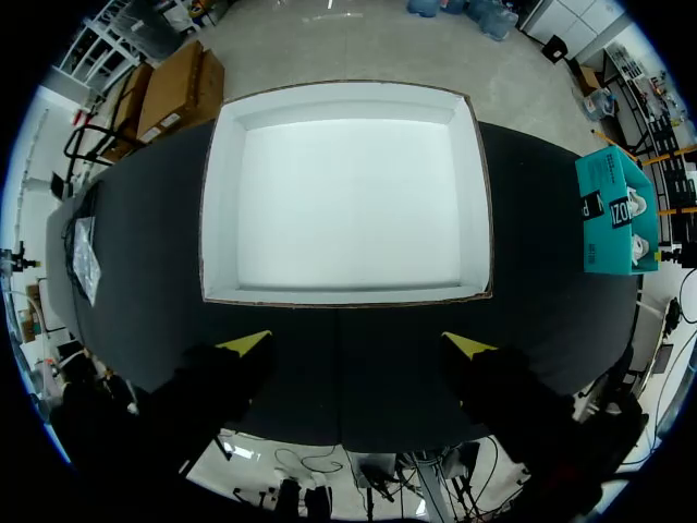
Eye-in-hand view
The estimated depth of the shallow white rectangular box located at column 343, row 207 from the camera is 352 mm.
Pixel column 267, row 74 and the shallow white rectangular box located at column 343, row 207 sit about 1490 mm from each other.
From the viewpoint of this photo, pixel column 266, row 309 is 358 mm away.
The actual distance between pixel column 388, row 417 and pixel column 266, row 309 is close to 307 mm.
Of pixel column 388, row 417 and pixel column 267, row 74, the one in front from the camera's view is pixel column 388, row 417.
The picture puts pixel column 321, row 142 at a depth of 350 mm.
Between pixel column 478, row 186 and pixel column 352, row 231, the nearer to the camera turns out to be pixel column 478, row 186.
